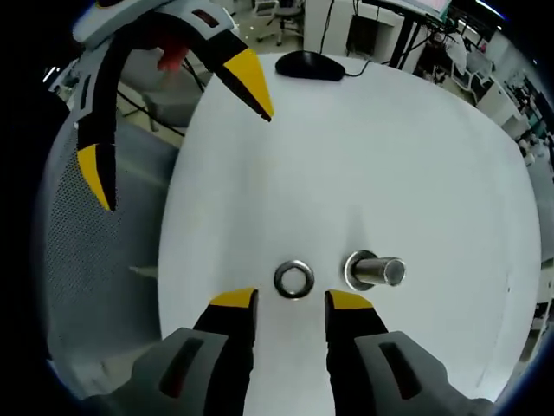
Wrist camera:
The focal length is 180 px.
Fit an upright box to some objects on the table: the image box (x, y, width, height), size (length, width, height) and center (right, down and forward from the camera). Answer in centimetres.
- metal peg with base: [343, 250, 63, 41]; [3.3, 2.8, 6.7]; [6.8, 4.8, 12.0] cm

